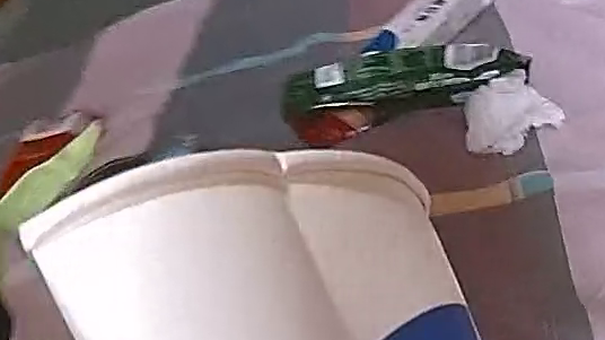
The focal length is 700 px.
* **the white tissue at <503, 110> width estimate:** 2 inches.
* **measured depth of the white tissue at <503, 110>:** 14 inches.
